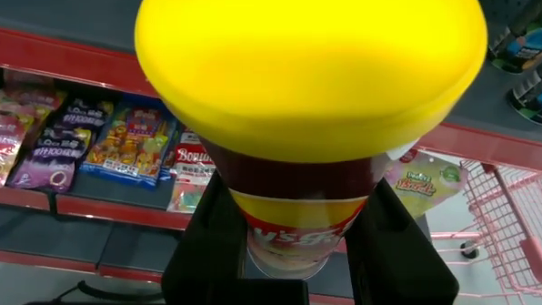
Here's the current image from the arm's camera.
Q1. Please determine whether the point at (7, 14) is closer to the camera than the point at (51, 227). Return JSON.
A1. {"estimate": true}

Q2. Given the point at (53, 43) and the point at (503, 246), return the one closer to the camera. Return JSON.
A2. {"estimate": "point at (53, 43)"}

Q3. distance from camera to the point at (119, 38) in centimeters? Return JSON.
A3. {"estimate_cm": 31.5}

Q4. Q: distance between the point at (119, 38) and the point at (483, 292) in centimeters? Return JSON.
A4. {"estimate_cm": 150.9}

